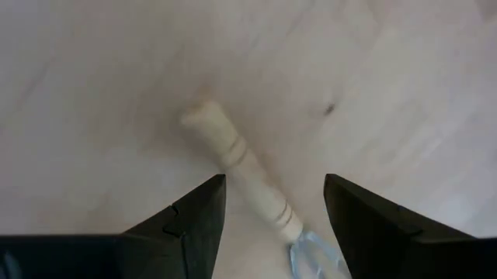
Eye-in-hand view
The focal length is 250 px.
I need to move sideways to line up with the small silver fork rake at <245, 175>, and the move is 0.5 in to the left.
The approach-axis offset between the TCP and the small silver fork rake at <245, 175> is 1.0 in.
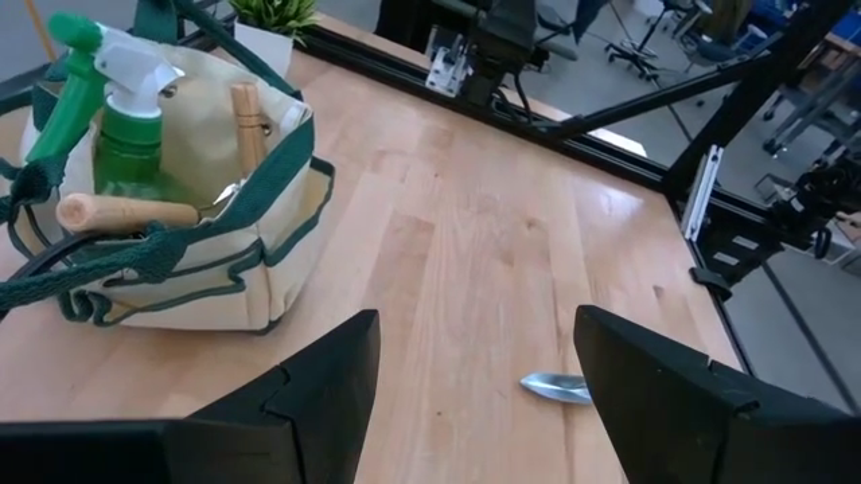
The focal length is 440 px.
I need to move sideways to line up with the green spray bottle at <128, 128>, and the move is 7.4 in to the left.
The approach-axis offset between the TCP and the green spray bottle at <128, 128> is 6.4 in.
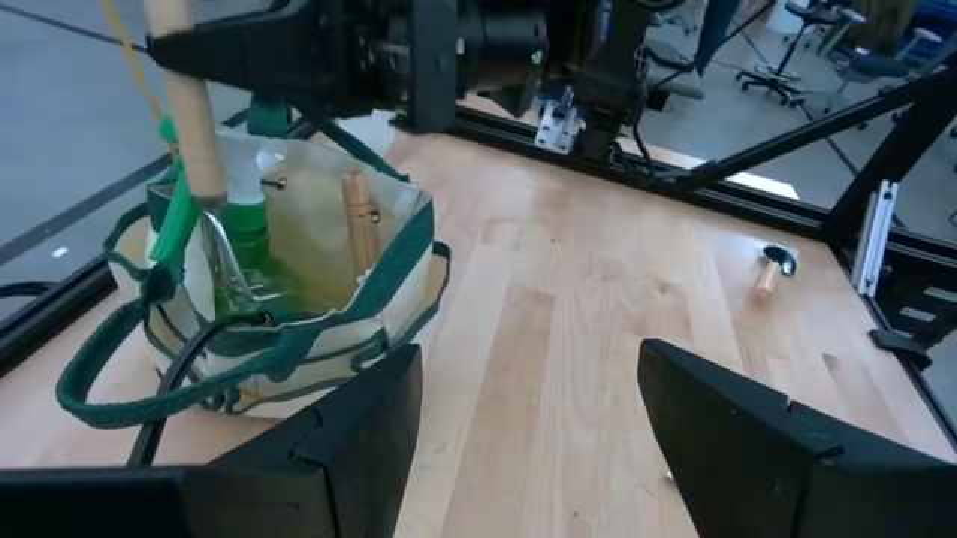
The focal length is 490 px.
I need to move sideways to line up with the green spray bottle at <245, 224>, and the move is 5.9 in to the left.
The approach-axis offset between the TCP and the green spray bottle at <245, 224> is 7.1 in.
